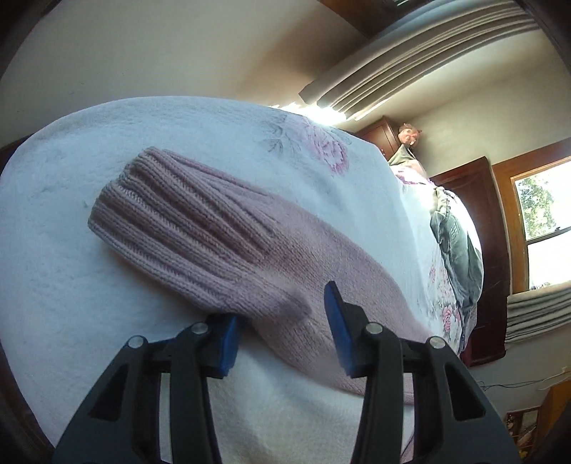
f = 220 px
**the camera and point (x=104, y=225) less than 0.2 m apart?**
Yes.

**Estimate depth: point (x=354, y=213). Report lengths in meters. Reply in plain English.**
Point (x=354, y=213) appears at a camera distance of 0.246 m.

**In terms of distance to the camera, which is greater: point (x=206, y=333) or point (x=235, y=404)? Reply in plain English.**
Measured from the camera, the farther of point (x=206, y=333) and point (x=235, y=404) is point (x=235, y=404).

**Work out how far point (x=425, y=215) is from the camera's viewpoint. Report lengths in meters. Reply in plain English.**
From the lens, point (x=425, y=215) is about 0.853 m away.

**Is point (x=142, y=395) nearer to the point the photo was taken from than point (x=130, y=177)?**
Yes.

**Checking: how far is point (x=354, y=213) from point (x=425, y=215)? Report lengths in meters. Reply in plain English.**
From point (x=354, y=213) to point (x=425, y=215) it is 0.824 m.

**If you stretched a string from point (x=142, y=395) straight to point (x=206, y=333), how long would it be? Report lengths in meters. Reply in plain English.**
The segment joining point (x=142, y=395) and point (x=206, y=333) has a length of 0.038 m.

